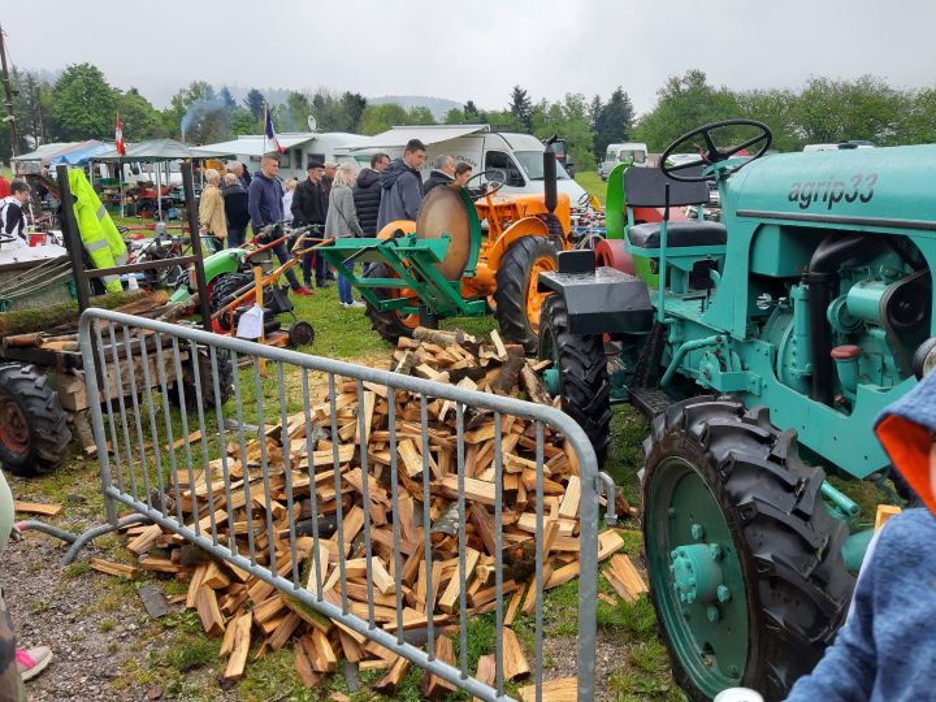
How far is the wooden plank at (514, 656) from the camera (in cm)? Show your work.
Edge pixels: (506, 626), (511, 679)
Real span ~ 21.4 cm
Span in pixels = sqrt((511 - 506)**2 + (679 - 626)**2) = 53 px
Focal length ~ 820 px
Depth = focal length * real span / span in pixels = 820 * 21.4 / 53 = 331.1 cm
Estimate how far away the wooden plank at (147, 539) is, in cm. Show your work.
Edge pixels: (132, 552), (158, 526)
Real span ~ 19.8 cm
Span in pixels = sqrt((158 - 132)**2 + (552 - 526)**2) = 37 px
Depth = focal length * real span / span in pixels = 820 * 19.8 / 37 = 438.8 cm
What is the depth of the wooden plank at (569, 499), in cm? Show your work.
Edge pixels: (575, 475), (566, 518)
Real span ~ 22.7 cm
Span in pixels = sqrt((575 - 566)**2 + (518 - 475)**2) = 44 px
Depth = focal length * real span / span in pixels = 820 * 22.7 / 44 = 423.0 cm
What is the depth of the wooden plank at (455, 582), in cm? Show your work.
Edge pixels: (475, 549), (444, 611)
Real span ~ 30.0 cm
Span in pixels = sqrt((475 - 444)**2 + (611 - 549)**2) = 69 px
Depth = focal length * real span / span in pixels = 820 * 30.0 / 69 = 356.5 cm
